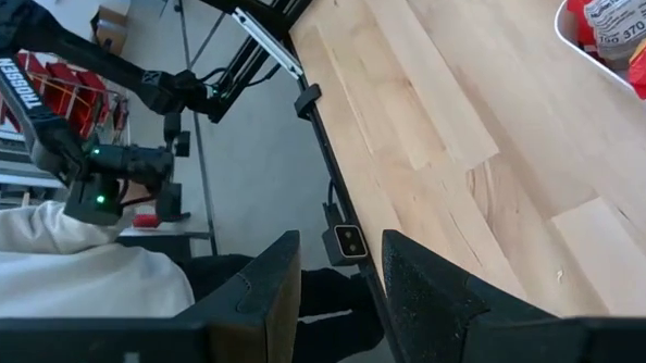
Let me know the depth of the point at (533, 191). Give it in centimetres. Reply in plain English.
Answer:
Measured from the camera, the point at (533, 191) is 33.5 centimetres away.
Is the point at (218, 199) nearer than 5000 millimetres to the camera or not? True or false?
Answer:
true
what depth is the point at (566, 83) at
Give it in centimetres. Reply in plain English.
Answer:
Along the camera's viewing axis, the point at (566, 83) is 32.7 centimetres out.
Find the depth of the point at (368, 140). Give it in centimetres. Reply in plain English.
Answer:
The estimated depth of the point at (368, 140) from the camera is 48.7 centimetres.
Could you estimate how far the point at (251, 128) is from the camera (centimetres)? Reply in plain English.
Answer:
In this image, the depth of the point at (251, 128) is roughly 226.3 centimetres.
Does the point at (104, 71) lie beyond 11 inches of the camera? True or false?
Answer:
true
